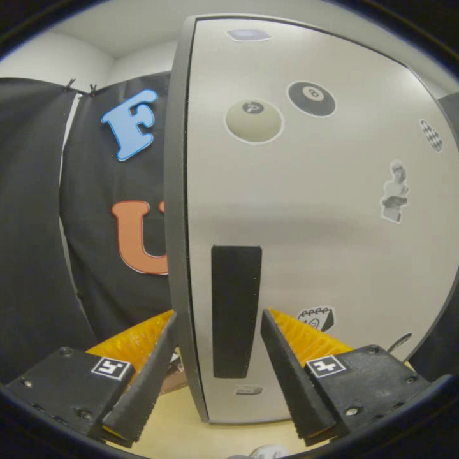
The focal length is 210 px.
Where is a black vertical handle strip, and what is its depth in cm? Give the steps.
Position in the image: (235, 305)
Edge pixels: (211, 312), (257, 312)
Span in the image = 257 - 211 = 46 px
Real span ≈ 3.6 cm
Distance = focal length * real span / span in the image = 210 * 3.6 / 46 = 16.4 cm
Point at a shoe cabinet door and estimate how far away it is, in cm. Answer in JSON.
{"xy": [322, 210], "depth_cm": 13.6}
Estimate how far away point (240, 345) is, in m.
0.160
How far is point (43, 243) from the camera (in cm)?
66.1
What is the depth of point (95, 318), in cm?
78.9
